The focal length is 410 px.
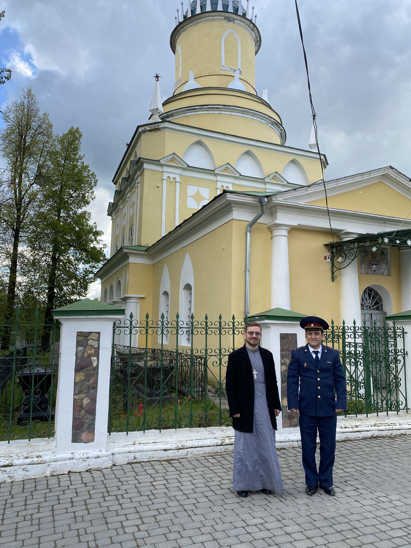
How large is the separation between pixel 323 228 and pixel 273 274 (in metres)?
1.86

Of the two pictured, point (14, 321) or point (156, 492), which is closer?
point (156, 492)

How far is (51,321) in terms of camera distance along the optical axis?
54.5 ft

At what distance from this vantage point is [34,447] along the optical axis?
187 inches

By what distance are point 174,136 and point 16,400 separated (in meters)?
12.5

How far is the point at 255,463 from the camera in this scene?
396 centimetres

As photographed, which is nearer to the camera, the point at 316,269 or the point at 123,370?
the point at 123,370

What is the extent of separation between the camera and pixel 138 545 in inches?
119

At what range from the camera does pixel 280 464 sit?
4.89m

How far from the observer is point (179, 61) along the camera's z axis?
22.5m

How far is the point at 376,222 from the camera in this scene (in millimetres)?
10664

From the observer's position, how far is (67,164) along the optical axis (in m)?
18.8

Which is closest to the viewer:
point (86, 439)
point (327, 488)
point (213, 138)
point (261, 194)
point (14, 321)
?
point (327, 488)

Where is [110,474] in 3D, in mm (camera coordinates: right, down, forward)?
(-1048, 2209, 4488)

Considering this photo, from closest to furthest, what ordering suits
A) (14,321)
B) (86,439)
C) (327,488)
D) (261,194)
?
(327,488) → (86,439) → (261,194) → (14,321)

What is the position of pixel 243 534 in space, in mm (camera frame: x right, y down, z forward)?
(303, 2047, 3195)

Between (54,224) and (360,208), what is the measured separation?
12.5 metres

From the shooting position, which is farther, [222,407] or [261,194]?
[261,194]

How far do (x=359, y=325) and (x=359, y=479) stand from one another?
6550mm

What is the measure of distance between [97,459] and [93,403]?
62 centimetres

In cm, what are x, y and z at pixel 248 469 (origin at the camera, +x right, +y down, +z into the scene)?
(41, 188, 392)

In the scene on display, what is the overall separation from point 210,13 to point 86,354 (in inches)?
875

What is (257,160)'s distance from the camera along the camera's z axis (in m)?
18.9
